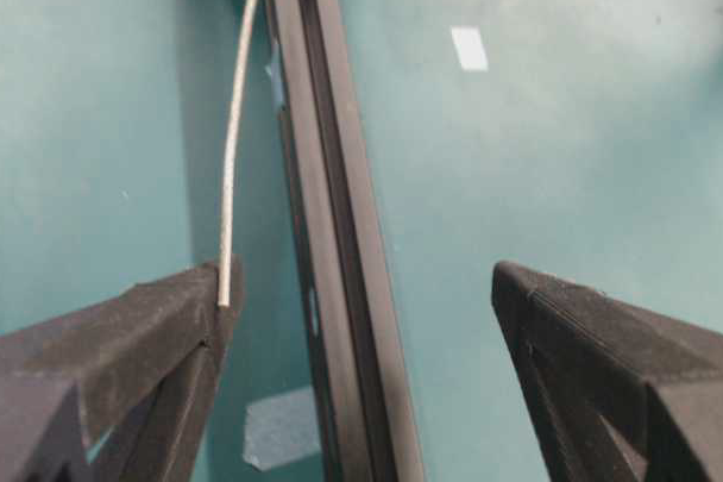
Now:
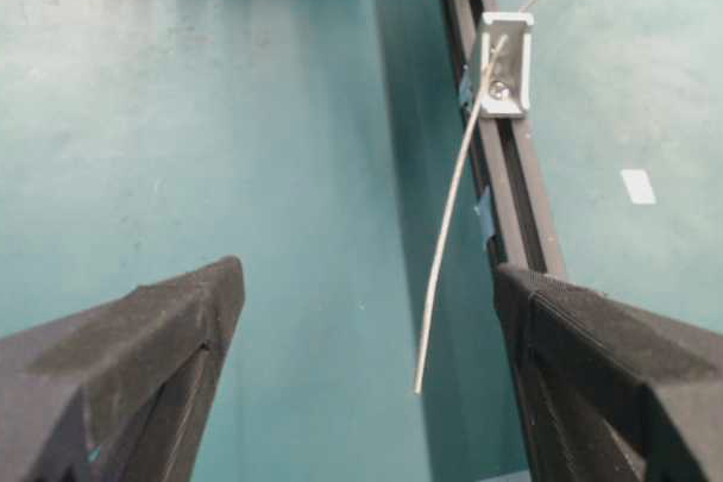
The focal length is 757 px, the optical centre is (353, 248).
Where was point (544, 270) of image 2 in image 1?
[338, 146]
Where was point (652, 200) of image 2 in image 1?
[483, 66]
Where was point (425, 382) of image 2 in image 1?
hidden
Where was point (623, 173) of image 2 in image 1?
[454, 32]
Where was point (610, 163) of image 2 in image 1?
[440, 20]
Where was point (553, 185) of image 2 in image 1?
[371, 45]
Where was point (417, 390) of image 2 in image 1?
hidden
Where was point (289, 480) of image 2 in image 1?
hidden
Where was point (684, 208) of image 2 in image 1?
[519, 76]
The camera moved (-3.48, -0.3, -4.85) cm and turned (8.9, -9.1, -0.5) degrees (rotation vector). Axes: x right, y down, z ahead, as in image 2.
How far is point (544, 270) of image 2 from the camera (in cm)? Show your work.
Match in image 1: (338, 146)
Lens distortion: small
Without the rotation = (338, 146) rotated by (-8.9, 9.1, 0.5) degrees = (459, 264)
Disparity in x = 459 − 544 = -85 px
Pixels from centre = 459 − 353 = 106 px
Depth = (focal length × move right − pixels from centre × move ahead) / disparity = (757 × (-3.48) − 106 × (-4.85)) / (-85) = (-2634.36 − (-514.1)) / (-85) = -2120.26 / (-85) = 24.9 cm
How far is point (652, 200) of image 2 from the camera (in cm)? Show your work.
Match in image 1: (483, 66)
Lens distortion: small
Without the rotation = (483, 66) rotated by (-8.9, 9.1, 0.5) degrees = (608, 184)
Disparity in x = 608 − 652 = -44 px
Pixels from centre = 608 − 353 = 255 px
Depth = (focal length × move right − pixels from centre × move ahead) / disparity = (757 × (-3.48) − 255 × (-4.85)) / (-44) = (-2634.36 − (-1236.75)) / (-44) = -1397.61 / (-44) = 31.8 cm
